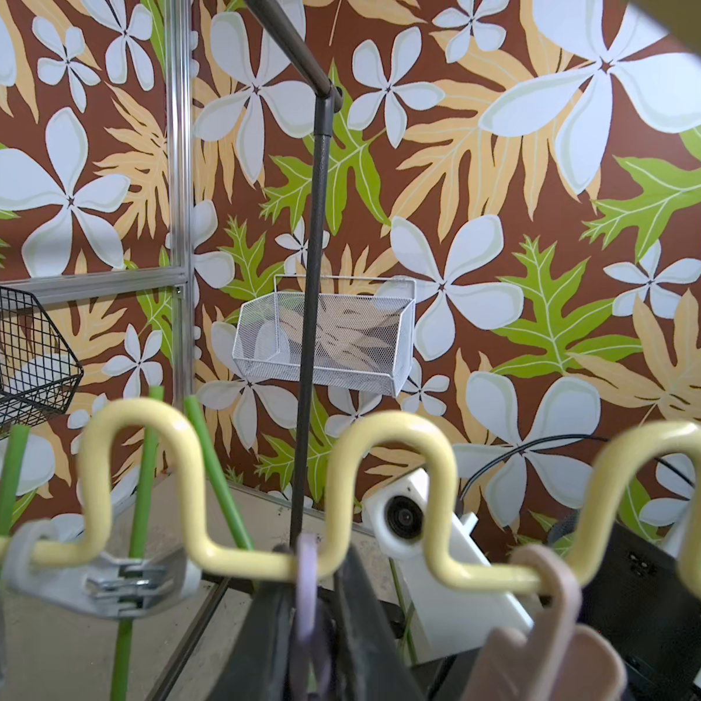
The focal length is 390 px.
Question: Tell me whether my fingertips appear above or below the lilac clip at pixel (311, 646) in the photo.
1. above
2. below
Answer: 1

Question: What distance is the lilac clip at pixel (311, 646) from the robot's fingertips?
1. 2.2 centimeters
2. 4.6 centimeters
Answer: 1

